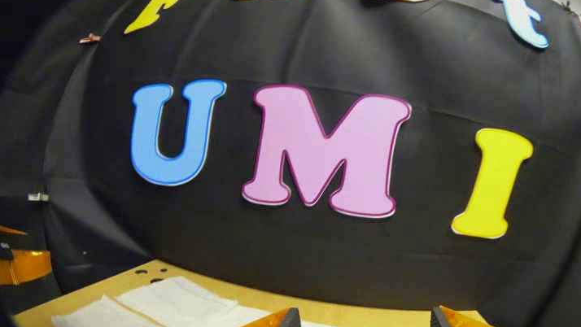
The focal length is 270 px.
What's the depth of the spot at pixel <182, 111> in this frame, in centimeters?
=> 61.3 centimeters.
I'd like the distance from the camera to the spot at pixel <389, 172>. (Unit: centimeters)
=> 51.3 centimeters.
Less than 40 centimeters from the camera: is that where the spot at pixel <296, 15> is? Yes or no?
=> No.
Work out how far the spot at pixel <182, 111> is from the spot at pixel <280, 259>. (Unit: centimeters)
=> 48.4 centimeters.
